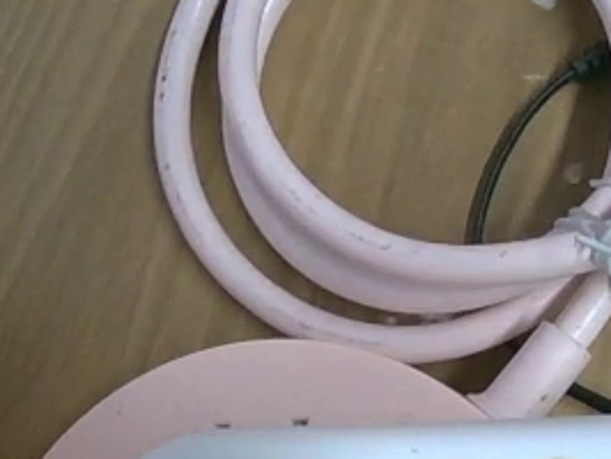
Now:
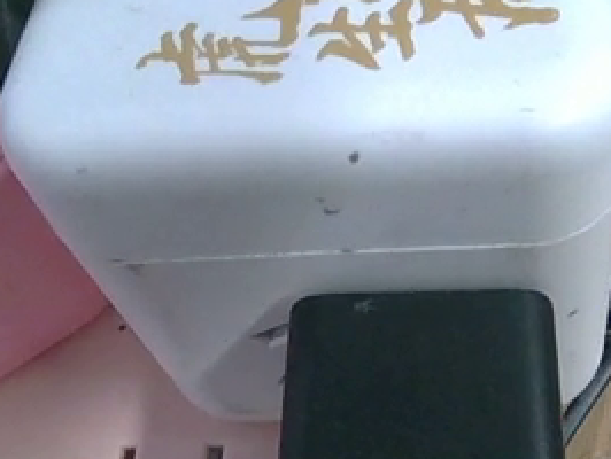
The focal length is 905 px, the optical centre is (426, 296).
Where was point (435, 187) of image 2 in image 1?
out of view
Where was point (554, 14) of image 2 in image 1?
out of view
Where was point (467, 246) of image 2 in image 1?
out of view
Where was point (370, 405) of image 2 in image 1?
out of view
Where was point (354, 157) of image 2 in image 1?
out of view
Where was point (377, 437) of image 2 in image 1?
out of view
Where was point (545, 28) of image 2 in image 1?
out of view
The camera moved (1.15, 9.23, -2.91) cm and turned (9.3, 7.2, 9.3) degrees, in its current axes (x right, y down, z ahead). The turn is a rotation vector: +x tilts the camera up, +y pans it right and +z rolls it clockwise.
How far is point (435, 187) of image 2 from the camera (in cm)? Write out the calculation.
Same point in image 1: out of view, so can't triangulate
Depth ≈ 7.4 cm
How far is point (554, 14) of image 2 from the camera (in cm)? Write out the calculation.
Same point in image 1: out of view, so can't triangulate
Depth ≈ 7.5 cm
